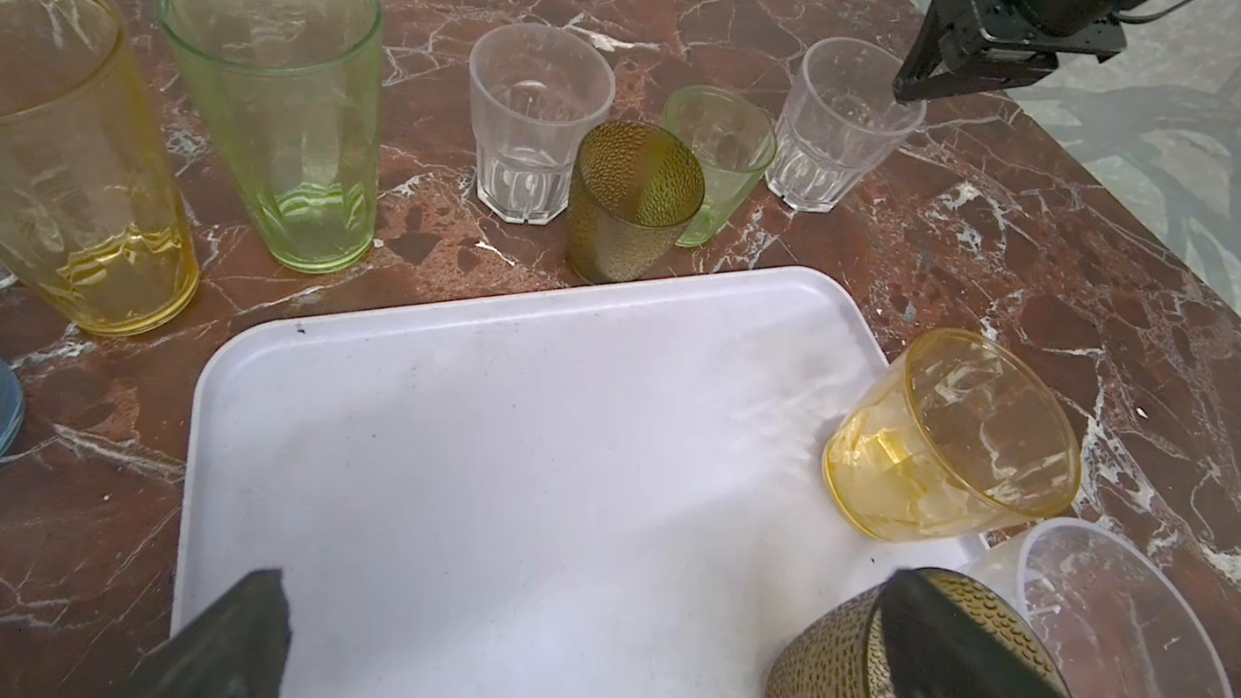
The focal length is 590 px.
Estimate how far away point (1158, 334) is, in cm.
47.1
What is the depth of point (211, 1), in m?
0.254
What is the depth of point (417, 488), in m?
0.281
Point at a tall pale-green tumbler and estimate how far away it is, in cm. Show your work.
Location: (297, 103)
Opposite edges: (211, 136), (381, 61)
Size in pixels = √((381 - 211)² + (136 - 61)²) = 186 px
Actual size ≈ 7.7 cm
Depth = focal length × actual size / size in pixels = 590 × 7.7 / 186 = 24.4 cm
